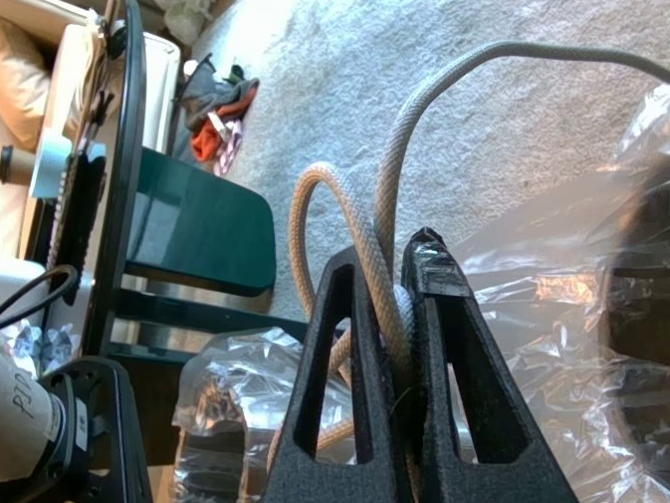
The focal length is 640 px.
What's the spatial distance between the point at x=481, y=17 and the point at x=69, y=146?
a: 688 millimetres b: 337 millimetres
a
Say which is nearer to the lens: the point at x=39, y=17 or the point at x=69, y=146.
a: the point at x=69, y=146 b: the point at x=39, y=17
a
Next, the distance between the point at x=106, y=87 and the point at x=104, y=435.
a: 581 millimetres b: 1045 millimetres
a
From this vantage point, how far off is the point at x=636, y=311?
a: 269 millimetres b: 187 millimetres
a
Range to the point at x=481, y=17?
a: 901 millimetres b: 458 millimetres
a
